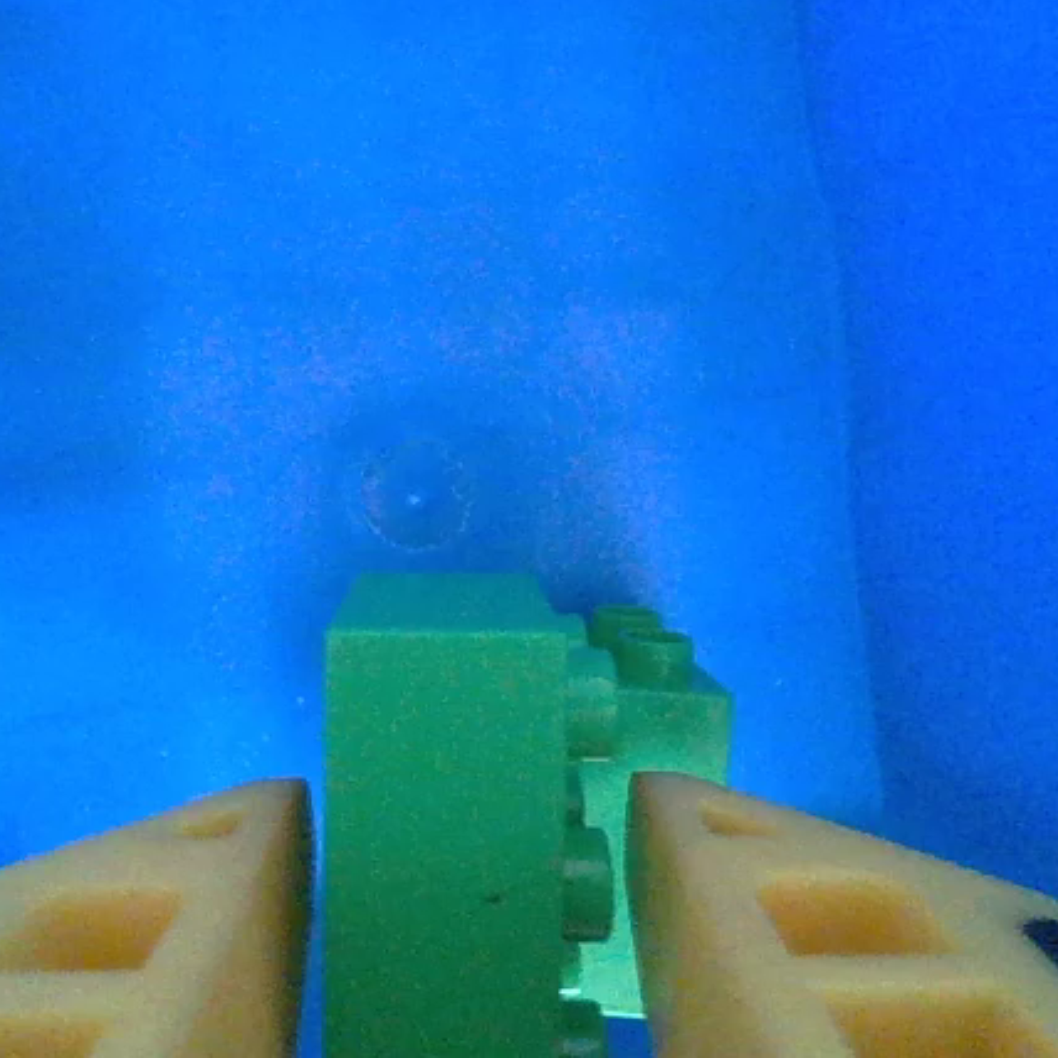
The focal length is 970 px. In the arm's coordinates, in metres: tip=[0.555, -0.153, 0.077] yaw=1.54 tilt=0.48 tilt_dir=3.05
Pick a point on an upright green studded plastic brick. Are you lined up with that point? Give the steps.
Upright green studded plastic brick: at (441, 839)
Going straight down, the gripper lands at: (465, 831)
Gap right in the image ≈ -0.002 m
Gap up in the image ≈ 0.005 m
Image right, in the arm's axes = (cos(yaw), sin(yaw)) = (cos(1.54), sin(1.54)) = (0.031, 1.000)
Image up, in the arm's axes = (-sin(yaw), cos(yaw)) = (-1.000, 0.031)
Move = gap right × image right + gap up × image up = -0.002 × (0.031, 1.000) + 0.005 × (-1.000, 0.031) = (-0.005, -0.002) m
Target = tip + move = (0.555, -0.153) + (-0.005, -0.002) = (0.550, -0.155) m
Distance to move = √((-0.005)² + (-0.002)²) = 0.005 m
Lined up (within 0.02 m)? 0.005 < 0.02, so yes
